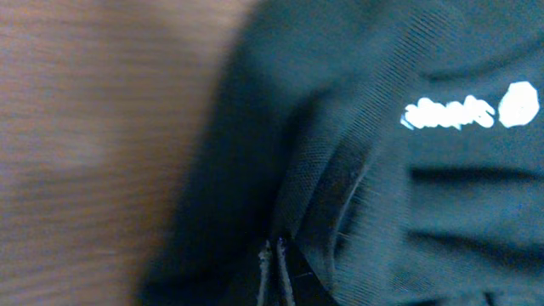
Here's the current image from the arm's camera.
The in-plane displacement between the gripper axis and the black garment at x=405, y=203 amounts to 57 mm to the right and 1 mm up.
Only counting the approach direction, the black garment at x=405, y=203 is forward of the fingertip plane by 26 mm.
